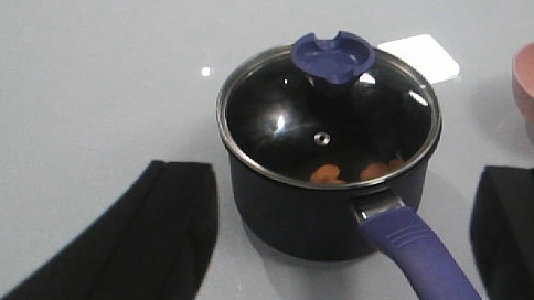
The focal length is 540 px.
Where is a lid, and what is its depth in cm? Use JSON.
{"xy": [326, 100], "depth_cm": 39.1}
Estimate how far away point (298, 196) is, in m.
0.354
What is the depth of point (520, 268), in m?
0.085
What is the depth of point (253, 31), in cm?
65.7
